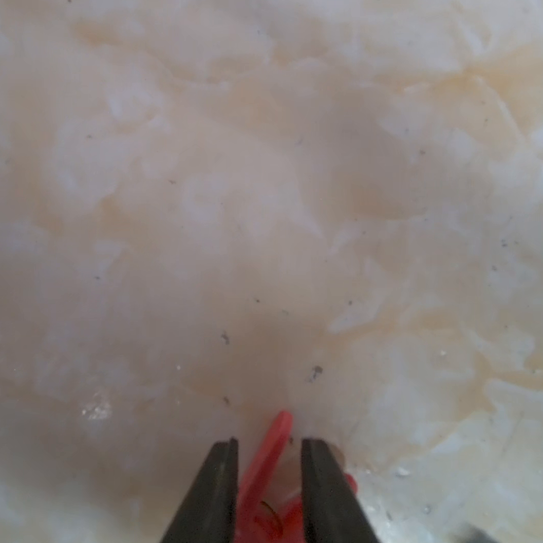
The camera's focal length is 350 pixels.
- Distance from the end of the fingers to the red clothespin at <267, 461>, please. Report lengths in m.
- 0.016 metres
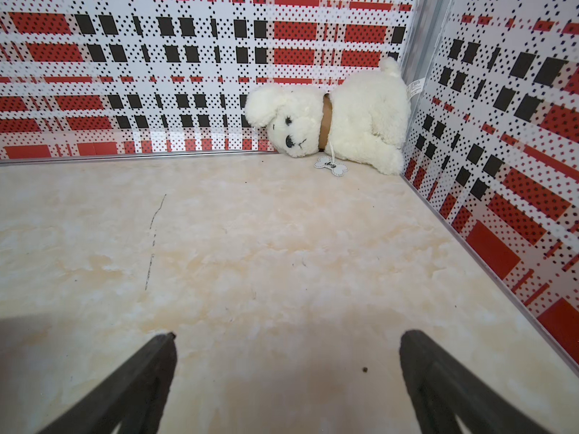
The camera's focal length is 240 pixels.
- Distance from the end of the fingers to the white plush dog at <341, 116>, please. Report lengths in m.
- 0.363 metres
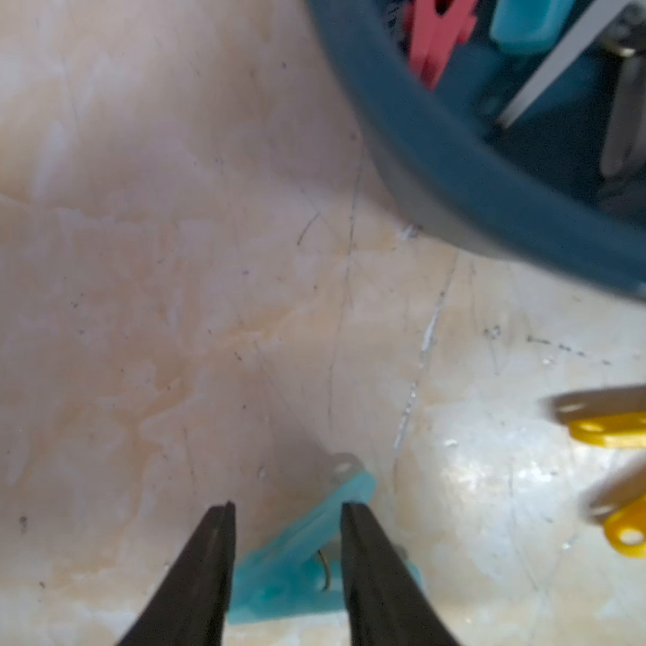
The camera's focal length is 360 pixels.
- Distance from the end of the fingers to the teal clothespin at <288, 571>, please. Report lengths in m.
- 0.026 metres
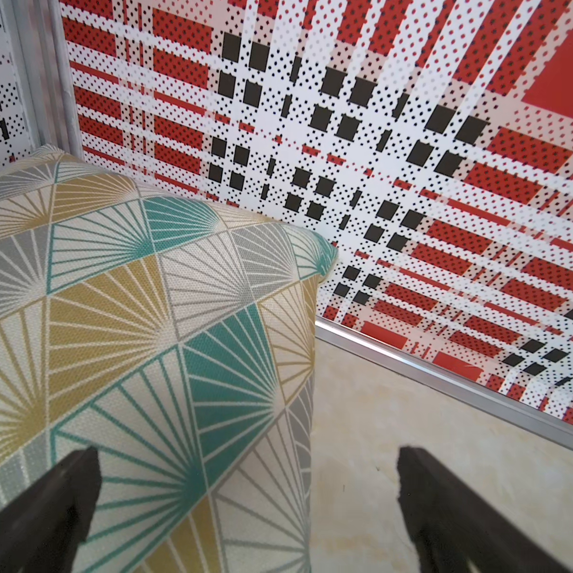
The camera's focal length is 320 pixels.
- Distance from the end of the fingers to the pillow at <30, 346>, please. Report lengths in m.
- 0.140 metres
